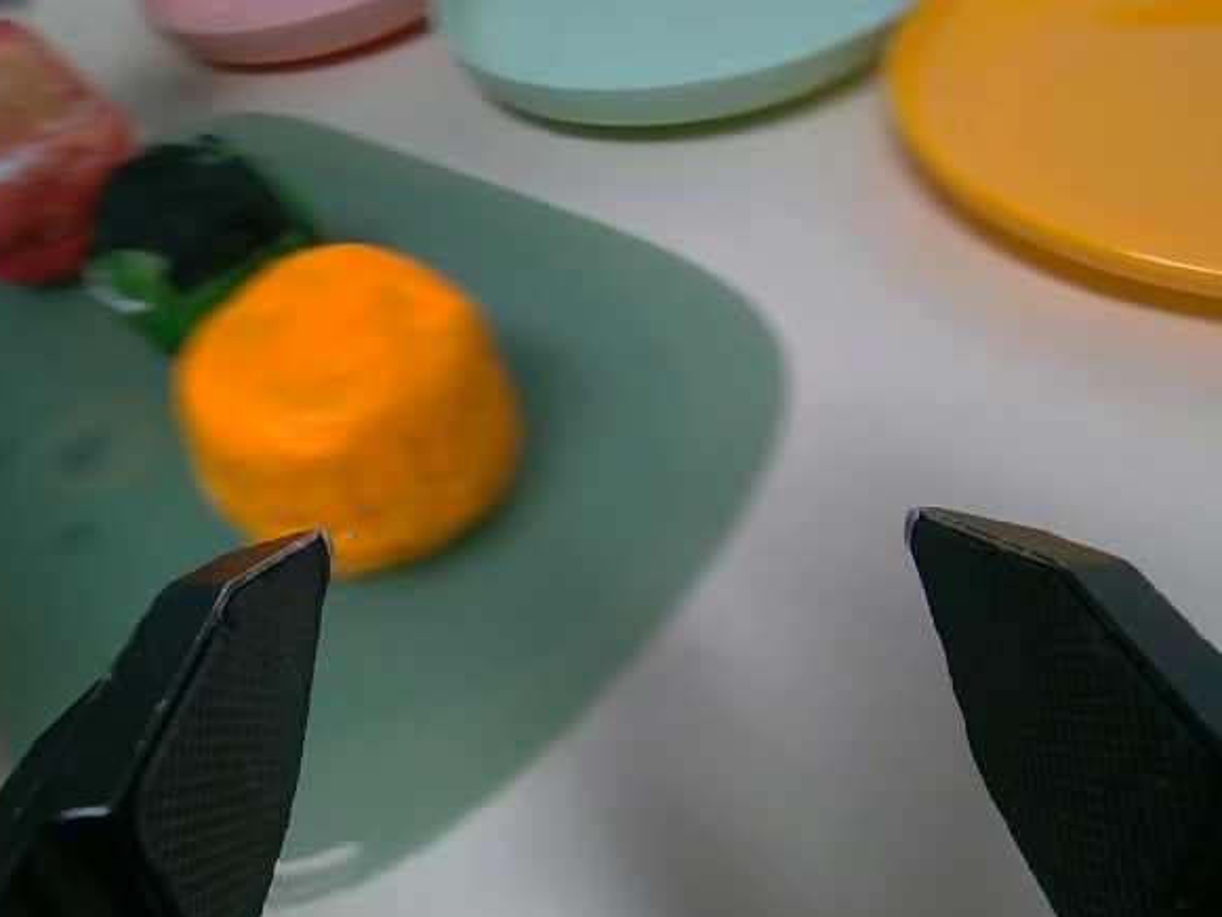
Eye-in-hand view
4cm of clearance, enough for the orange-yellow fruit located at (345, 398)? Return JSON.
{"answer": false}
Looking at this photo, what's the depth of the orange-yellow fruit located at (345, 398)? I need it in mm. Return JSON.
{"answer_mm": 156}
